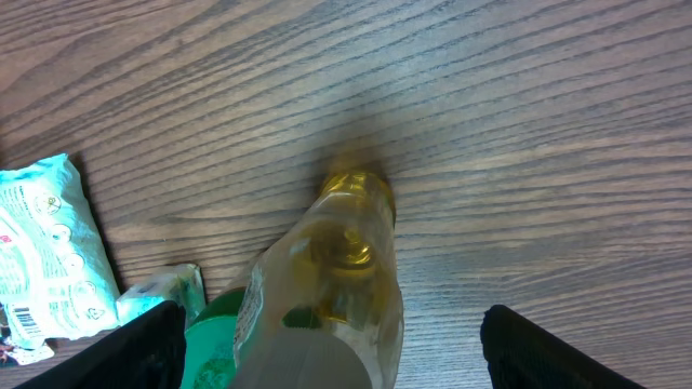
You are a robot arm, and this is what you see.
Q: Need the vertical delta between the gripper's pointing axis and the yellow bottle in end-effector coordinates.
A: 0.6 inches up
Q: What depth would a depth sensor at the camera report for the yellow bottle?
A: 3.3 inches
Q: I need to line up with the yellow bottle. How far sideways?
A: 0.2 inches left
